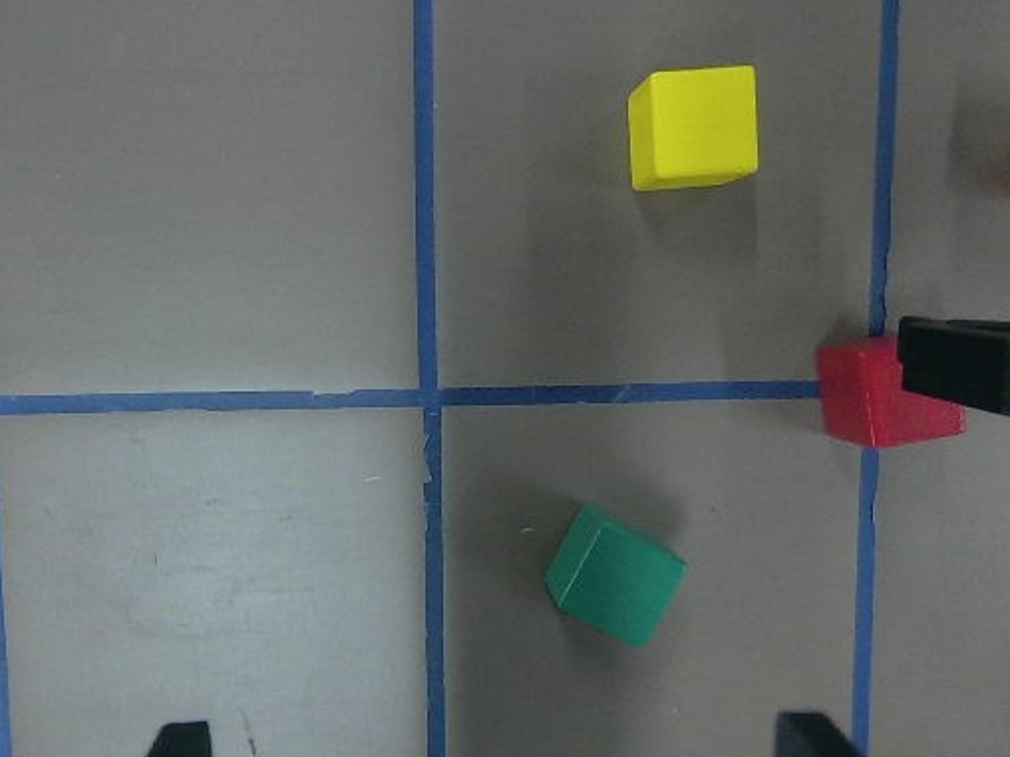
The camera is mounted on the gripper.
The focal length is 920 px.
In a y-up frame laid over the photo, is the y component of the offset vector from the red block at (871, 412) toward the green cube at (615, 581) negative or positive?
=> negative
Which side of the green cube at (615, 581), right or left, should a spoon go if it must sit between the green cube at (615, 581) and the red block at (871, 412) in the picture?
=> right
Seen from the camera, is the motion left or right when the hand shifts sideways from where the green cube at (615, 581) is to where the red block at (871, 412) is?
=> right
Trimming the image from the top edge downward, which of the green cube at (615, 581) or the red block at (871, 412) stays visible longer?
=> the green cube
